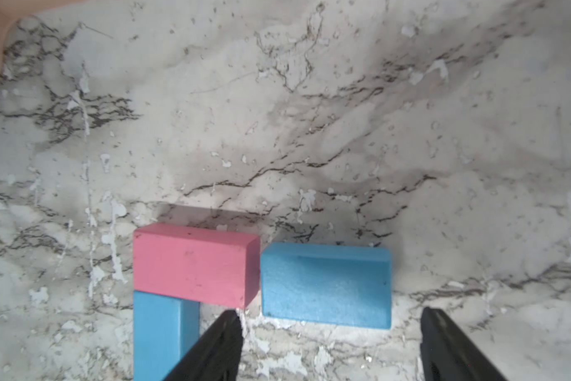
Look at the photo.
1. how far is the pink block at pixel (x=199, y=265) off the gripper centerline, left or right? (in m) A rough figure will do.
left: 0.06 meters
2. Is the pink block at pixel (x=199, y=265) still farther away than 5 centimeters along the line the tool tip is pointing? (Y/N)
N
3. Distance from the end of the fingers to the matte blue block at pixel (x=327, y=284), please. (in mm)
21 millimeters
